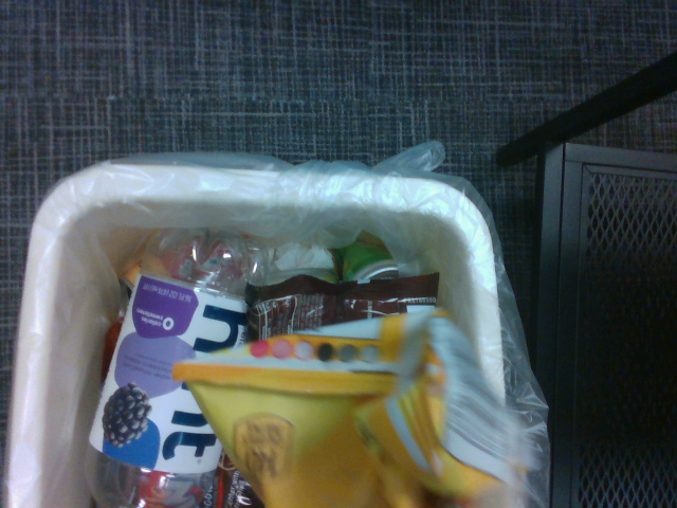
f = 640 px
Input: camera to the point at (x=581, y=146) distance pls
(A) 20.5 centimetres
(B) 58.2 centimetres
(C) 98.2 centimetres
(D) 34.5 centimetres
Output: (B)
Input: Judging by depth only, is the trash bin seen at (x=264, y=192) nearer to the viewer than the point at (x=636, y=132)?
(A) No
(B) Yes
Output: (B)
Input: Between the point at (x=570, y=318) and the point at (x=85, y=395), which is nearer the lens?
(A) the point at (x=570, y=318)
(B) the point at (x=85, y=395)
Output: (B)
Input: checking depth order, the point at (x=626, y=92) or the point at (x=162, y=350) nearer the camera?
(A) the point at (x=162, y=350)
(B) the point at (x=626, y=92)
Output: (A)
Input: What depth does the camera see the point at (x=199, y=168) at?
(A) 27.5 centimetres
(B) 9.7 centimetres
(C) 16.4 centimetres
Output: (A)
